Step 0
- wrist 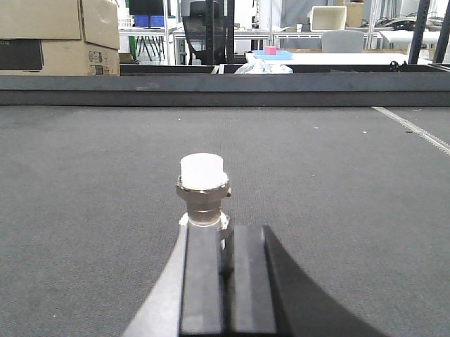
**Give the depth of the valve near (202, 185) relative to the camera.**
301 mm

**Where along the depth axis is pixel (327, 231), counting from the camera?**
376 mm

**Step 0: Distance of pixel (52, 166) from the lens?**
533 mm

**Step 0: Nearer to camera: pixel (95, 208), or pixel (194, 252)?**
pixel (194, 252)

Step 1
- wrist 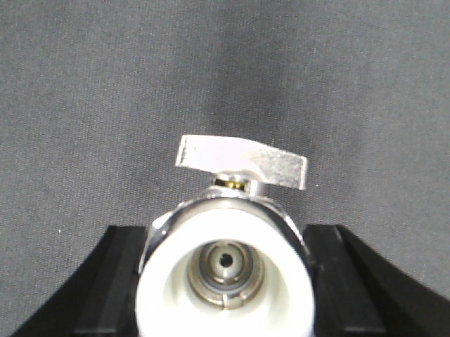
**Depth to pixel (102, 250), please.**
99 mm

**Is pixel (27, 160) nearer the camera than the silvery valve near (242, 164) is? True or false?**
false

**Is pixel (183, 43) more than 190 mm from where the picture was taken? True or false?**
true

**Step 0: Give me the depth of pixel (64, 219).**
393 mm

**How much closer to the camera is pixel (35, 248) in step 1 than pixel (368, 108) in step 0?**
616 mm

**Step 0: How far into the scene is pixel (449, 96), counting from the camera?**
941 mm

